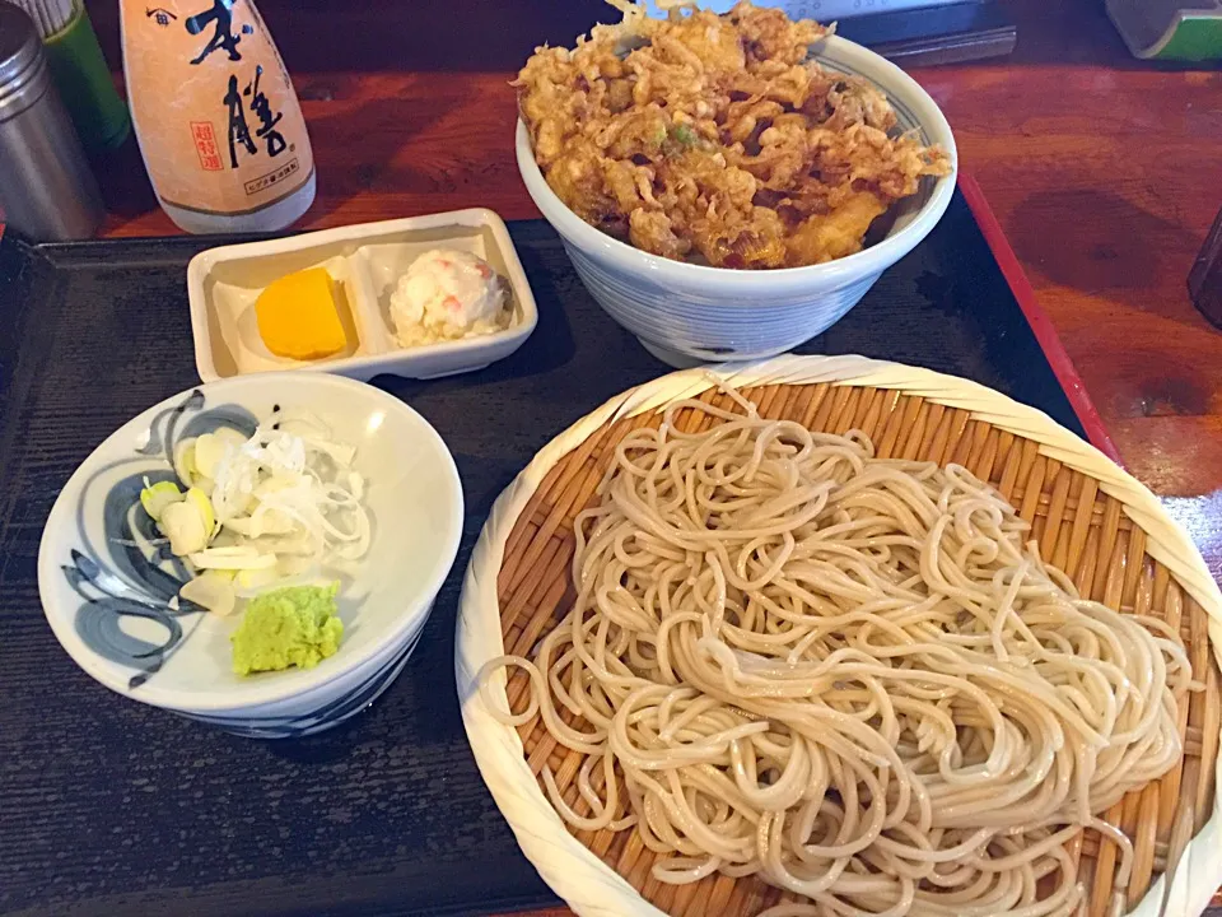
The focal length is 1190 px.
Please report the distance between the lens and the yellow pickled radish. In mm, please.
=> 455 millimetres
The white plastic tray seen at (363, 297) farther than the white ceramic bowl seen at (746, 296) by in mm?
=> 79 millimetres
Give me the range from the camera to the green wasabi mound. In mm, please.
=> 338 millimetres
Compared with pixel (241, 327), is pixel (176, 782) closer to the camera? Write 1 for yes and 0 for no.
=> 1
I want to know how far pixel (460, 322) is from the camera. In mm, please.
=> 453 millimetres
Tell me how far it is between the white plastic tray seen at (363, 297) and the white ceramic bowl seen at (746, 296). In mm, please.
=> 162 millimetres
